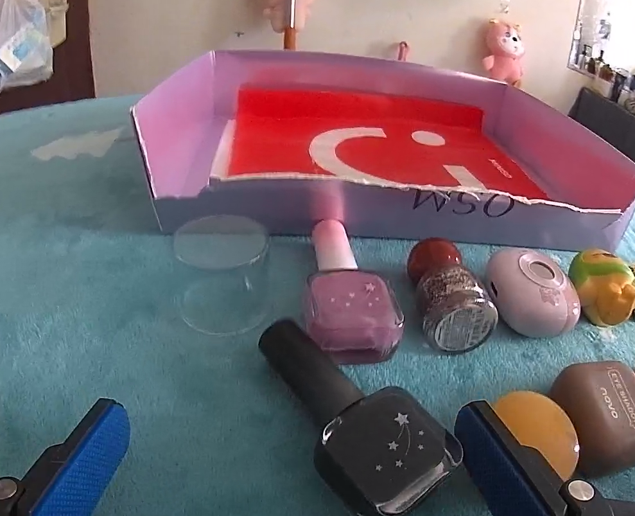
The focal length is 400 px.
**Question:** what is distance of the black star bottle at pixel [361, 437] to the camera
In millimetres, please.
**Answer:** 99

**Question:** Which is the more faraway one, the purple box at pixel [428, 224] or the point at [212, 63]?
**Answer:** point at [212, 63]

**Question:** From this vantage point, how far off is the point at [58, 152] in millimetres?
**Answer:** 289

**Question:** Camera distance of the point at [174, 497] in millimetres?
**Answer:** 95

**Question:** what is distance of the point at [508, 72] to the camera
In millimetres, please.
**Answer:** 1136

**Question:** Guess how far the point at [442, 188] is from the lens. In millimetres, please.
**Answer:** 180

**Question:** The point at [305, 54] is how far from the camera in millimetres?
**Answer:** 339

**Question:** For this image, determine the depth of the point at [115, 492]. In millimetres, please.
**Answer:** 92

